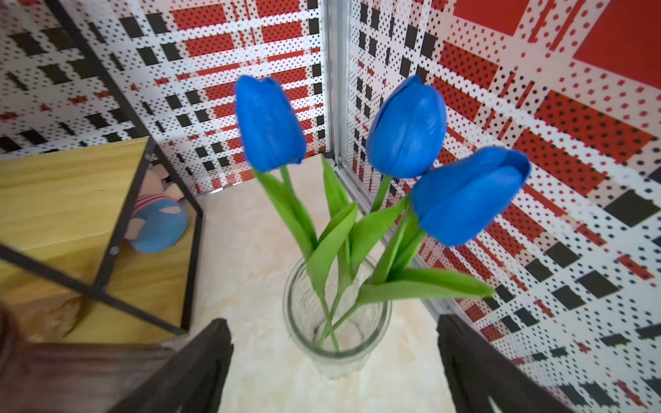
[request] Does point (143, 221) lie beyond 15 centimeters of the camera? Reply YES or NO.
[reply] YES
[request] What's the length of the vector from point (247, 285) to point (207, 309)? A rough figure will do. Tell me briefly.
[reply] About 6 centimeters apart.
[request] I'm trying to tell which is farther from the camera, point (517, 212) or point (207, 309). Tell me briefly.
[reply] Looks like point (207, 309).
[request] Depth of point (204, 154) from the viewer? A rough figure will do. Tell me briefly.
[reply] Maybe 48 centimeters.
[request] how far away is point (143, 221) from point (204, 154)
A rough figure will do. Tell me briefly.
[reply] 18 centimeters
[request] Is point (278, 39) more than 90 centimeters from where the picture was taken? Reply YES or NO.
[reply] NO
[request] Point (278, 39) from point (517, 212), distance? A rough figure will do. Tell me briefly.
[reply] Roughly 42 centimeters.
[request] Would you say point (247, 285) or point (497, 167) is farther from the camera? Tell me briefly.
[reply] Farther: point (247, 285)
